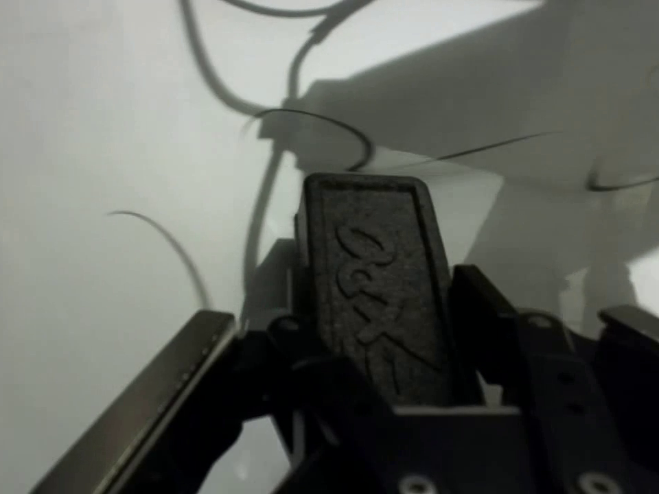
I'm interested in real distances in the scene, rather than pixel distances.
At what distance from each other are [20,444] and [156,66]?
21.4 centimetres

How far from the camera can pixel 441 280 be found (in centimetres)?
16.4

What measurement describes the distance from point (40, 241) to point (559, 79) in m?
0.29

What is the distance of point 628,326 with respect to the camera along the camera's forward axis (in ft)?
0.41

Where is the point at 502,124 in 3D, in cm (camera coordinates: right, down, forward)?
(9.3, -6.6, 27.8)

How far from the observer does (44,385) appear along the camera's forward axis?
9.23 inches

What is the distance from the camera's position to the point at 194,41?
0.976 feet

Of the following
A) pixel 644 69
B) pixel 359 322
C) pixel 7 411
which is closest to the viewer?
pixel 359 322

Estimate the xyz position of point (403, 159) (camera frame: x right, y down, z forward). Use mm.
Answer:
(39, -47, 271)

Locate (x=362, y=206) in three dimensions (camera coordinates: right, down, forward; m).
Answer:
(0.011, -0.015, 0.181)

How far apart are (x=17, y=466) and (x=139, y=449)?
192 millimetres

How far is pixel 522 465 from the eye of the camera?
0.09 meters

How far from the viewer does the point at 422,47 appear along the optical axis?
0.29 m

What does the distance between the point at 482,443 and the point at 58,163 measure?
0.889ft

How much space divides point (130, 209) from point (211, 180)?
0.05 meters

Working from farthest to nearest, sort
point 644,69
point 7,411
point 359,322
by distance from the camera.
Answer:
point 644,69 → point 7,411 → point 359,322

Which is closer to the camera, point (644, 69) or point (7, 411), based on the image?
point (7, 411)

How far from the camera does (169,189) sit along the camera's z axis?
10.66 inches

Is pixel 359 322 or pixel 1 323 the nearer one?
pixel 359 322

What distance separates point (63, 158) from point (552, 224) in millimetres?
265

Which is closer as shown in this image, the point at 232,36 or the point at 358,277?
the point at 358,277

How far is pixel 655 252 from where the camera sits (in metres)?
0.25

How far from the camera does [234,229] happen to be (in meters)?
0.26
